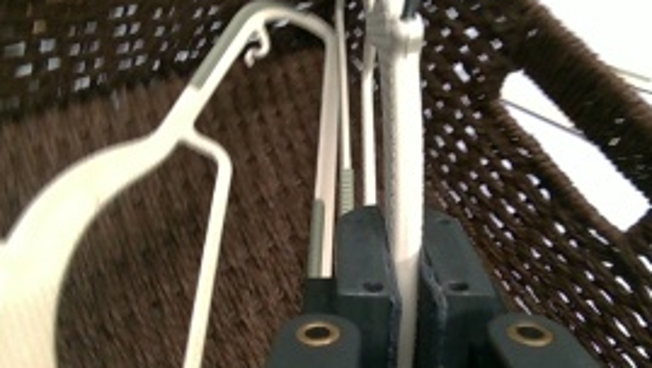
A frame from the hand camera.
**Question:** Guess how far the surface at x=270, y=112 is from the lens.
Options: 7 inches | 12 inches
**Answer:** 12 inches

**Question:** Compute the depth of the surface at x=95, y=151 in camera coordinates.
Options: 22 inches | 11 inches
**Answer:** 11 inches

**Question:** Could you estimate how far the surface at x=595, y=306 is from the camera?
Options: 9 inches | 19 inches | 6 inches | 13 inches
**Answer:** 9 inches

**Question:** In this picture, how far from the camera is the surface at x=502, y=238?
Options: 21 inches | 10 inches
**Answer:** 10 inches

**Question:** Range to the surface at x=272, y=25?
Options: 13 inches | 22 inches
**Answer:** 13 inches

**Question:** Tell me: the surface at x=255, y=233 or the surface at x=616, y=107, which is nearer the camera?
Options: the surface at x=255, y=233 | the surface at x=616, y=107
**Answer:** the surface at x=616, y=107

